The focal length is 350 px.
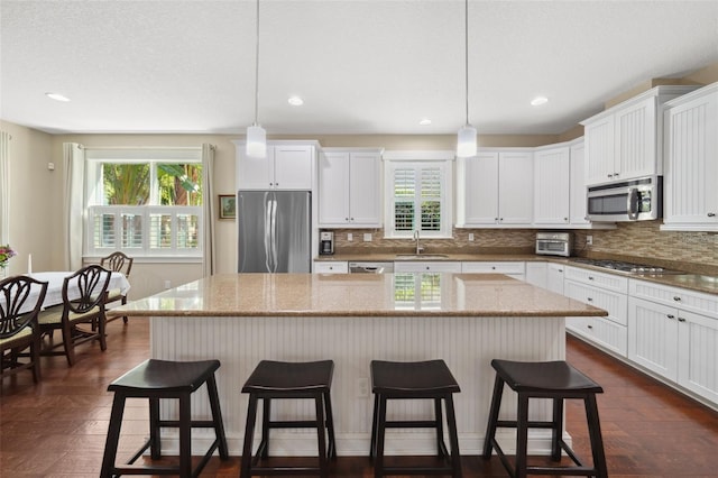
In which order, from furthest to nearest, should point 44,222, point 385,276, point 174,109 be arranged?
point 44,222 > point 174,109 > point 385,276

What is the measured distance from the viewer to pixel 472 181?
4.74m

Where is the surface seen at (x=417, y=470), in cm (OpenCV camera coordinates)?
(26, 101, 151)

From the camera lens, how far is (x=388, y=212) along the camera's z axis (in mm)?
5070

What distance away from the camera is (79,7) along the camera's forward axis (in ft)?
7.35

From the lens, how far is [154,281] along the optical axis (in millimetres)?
5137

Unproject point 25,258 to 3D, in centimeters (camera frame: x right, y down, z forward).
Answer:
(-451, 27, 469)

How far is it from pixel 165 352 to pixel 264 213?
2.62 m

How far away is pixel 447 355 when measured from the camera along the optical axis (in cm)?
192

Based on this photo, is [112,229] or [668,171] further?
[112,229]

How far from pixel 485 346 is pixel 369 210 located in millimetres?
3031

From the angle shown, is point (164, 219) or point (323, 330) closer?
point (323, 330)

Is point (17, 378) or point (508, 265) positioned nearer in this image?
point (17, 378)

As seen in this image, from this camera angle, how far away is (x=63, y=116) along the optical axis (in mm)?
4262

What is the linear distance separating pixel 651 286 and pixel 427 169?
2964mm

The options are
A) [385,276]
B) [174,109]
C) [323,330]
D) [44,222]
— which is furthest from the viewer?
[44,222]

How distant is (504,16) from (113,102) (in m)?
3.97

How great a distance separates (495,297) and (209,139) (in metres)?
4.72

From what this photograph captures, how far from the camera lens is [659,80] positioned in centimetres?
319

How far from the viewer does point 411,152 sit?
16.3 feet

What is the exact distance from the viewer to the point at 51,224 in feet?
16.6

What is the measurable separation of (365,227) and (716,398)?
11.7ft

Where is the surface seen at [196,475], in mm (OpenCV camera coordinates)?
(-748, 1089, 1601)
